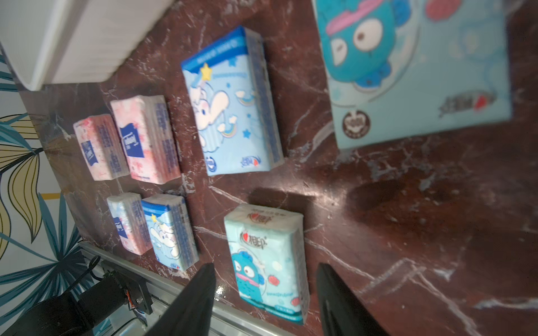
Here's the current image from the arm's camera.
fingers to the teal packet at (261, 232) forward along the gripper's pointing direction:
2.9 cm
